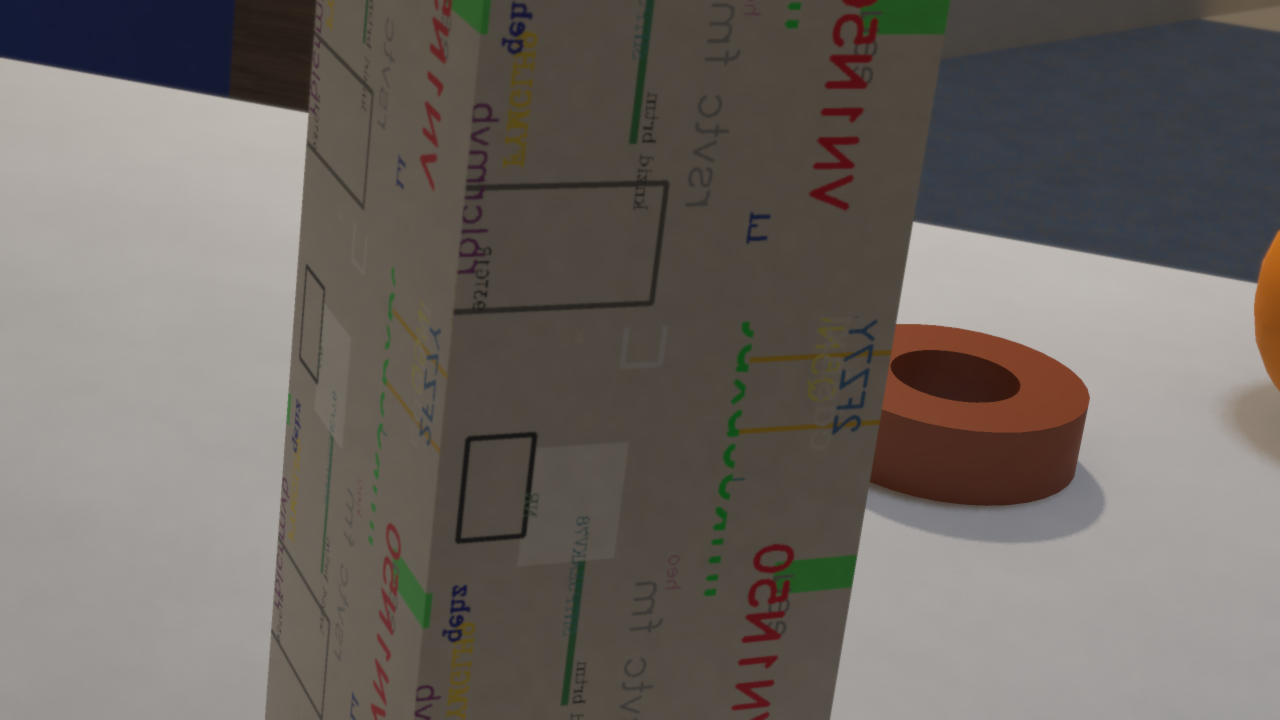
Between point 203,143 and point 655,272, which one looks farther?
point 203,143

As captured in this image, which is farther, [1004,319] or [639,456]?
[1004,319]

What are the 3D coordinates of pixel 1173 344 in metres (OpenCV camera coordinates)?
(0.149, -0.004, 0.731)

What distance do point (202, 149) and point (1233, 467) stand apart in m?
0.322

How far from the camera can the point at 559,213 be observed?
366mm

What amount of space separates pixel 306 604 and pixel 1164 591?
227 millimetres

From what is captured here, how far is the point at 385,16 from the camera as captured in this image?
387mm

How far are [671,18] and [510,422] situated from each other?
2.47 inches

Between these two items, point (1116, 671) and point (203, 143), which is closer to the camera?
point (1116, 671)

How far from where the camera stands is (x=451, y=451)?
1.230 ft

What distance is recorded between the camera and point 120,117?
2.643 ft

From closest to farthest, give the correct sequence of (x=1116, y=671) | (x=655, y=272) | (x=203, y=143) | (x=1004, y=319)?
(x=655, y=272) < (x=1116, y=671) < (x=1004, y=319) < (x=203, y=143)

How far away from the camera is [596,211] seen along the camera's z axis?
368 mm

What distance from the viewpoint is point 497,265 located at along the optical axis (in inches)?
14.39

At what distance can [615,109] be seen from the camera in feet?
1.191

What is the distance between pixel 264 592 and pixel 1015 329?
0.269 metres

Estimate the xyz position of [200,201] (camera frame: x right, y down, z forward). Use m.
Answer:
(-0.125, -0.045, 0.745)

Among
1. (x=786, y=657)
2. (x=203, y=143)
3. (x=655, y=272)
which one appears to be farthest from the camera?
(x=203, y=143)

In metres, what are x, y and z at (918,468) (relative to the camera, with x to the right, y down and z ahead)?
(0.065, 0.025, 0.614)

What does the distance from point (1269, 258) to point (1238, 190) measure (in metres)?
3.421

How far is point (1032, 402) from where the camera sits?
2.064 feet

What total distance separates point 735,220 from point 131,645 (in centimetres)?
19.0

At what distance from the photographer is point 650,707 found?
1.337 feet
